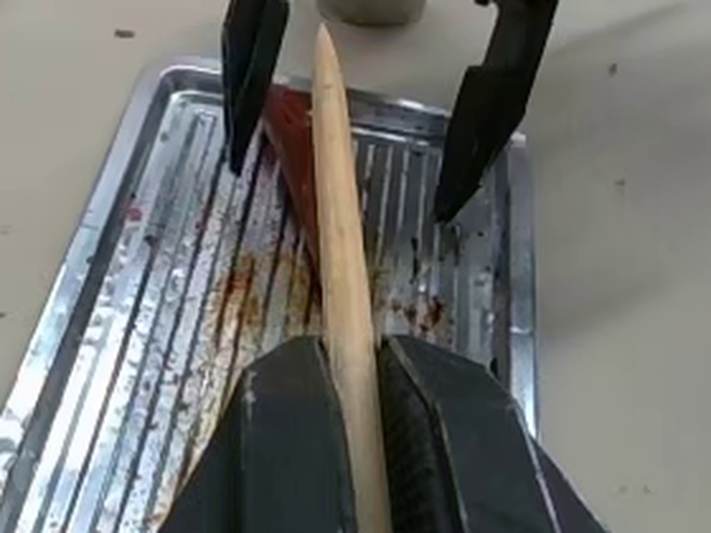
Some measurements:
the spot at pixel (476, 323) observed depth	30.6 cm
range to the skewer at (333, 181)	13.6 cm
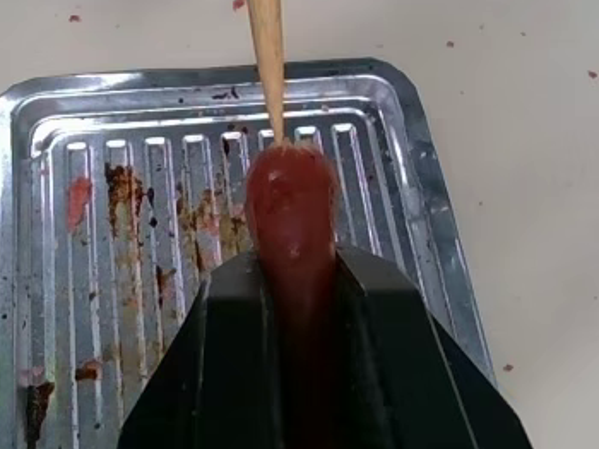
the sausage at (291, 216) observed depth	8.3 cm
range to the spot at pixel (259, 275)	8.5 cm
